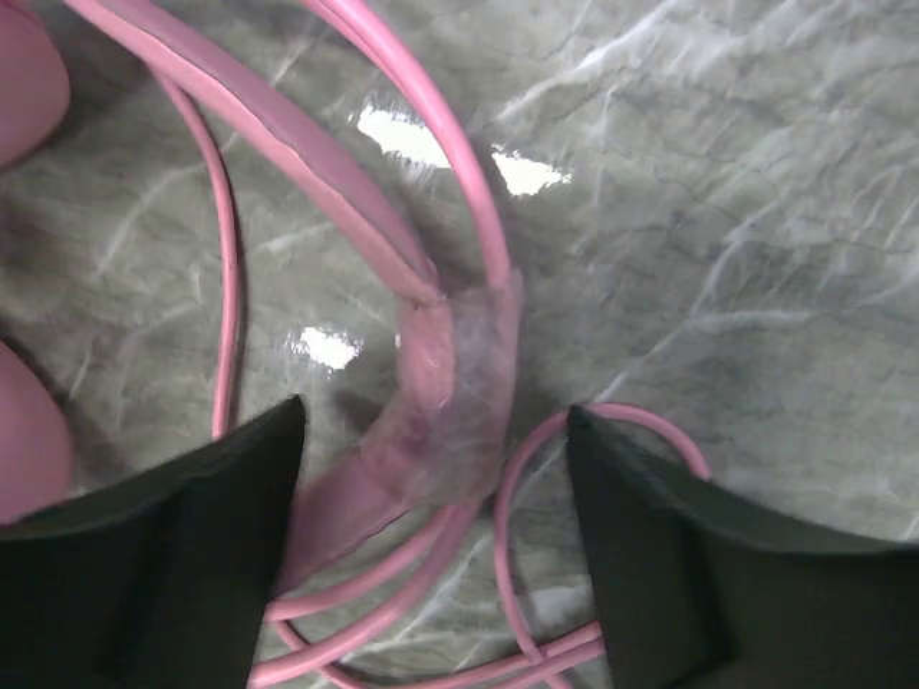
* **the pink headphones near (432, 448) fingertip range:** 3.3 cm.
